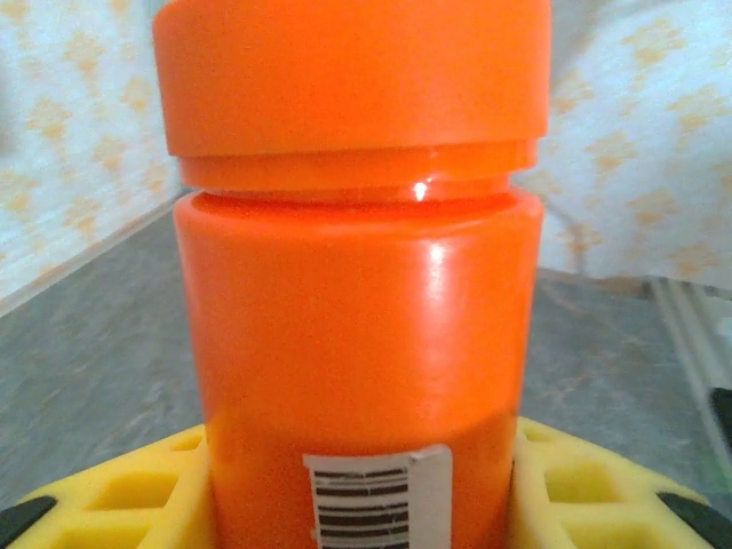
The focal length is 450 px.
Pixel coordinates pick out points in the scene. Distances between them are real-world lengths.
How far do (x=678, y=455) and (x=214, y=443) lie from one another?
45.3 centimetres

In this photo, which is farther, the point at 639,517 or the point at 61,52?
the point at 61,52

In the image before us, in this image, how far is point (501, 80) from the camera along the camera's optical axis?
0.04m

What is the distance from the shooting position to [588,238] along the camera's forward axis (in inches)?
24.56

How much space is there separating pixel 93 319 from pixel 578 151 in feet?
1.99

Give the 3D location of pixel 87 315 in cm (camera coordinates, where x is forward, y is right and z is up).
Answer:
(48.5, -29.7, -4.3)

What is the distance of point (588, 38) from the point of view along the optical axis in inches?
19.88

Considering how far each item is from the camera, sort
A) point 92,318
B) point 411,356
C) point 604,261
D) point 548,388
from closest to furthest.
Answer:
point 411,356, point 548,388, point 92,318, point 604,261

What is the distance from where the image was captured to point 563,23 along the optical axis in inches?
19.91

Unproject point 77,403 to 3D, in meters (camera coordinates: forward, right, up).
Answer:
(0.389, -0.247, -0.111)

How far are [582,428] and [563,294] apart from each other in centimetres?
21.3

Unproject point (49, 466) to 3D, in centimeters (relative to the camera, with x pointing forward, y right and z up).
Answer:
(34.0, -23.7, -14.5)

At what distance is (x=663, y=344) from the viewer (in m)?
0.50

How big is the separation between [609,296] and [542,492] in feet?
1.94

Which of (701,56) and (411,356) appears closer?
(411,356)

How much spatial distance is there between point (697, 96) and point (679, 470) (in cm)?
40.4

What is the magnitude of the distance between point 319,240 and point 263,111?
1.3 cm

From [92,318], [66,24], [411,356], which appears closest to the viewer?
[411,356]

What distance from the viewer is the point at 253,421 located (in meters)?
0.05

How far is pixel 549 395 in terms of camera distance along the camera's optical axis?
0.43 m

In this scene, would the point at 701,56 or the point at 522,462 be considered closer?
the point at 522,462

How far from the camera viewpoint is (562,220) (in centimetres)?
62.2

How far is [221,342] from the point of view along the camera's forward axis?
0.05 m
